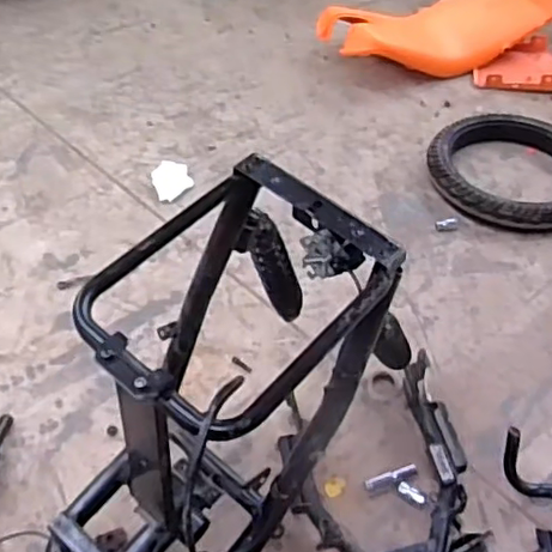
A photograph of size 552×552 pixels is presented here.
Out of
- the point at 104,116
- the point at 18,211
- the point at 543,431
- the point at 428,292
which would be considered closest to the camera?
the point at 543,431

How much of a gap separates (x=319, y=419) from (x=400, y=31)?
128.2cm

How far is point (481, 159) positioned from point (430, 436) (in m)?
0.748

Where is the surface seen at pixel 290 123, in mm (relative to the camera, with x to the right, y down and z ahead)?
(34, -358, 1609)

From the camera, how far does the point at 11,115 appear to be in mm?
1651

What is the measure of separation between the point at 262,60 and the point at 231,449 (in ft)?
3.747

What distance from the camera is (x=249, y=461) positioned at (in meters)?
1.056

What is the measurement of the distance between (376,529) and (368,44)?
120.1 cm

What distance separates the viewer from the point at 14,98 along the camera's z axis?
170.0 centimetres

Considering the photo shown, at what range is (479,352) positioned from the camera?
3.806ft

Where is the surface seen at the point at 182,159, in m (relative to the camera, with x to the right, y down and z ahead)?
(-0.200, -0.254, 1.518)

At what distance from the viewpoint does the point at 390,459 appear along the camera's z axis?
1.026 meters

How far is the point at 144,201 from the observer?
1443 mm

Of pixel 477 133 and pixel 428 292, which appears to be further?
pixel 477 133

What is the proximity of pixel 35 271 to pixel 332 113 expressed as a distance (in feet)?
2.490

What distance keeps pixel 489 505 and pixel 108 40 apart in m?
1.562

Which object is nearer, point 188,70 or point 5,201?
point 5,201

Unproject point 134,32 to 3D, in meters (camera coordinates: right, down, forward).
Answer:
(-0.396, -0.687, 1.952)

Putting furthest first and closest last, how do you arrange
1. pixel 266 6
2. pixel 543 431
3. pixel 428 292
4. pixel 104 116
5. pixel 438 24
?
pixel 266 6 → pixel 438 24 → pixel 104 116 → pixel 428 292 → pixel 543 431

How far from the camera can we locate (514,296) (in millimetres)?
1246

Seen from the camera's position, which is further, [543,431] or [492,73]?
[492,73]

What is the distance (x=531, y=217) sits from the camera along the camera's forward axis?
1.322 metres

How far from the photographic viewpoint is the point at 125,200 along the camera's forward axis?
1452mm
